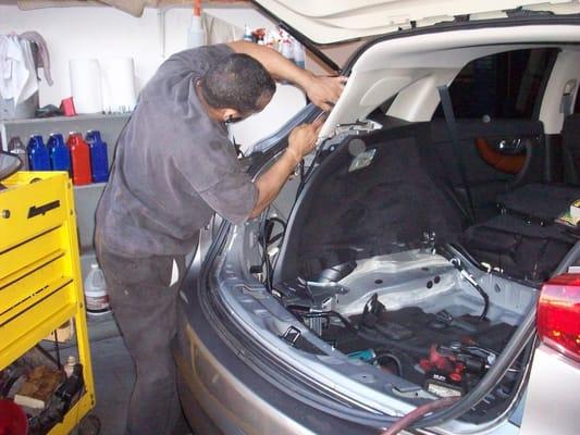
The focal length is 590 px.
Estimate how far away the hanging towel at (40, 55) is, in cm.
387.1
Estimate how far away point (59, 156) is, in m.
3.881
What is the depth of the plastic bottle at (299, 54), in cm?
450.8
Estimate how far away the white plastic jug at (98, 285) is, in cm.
378.4
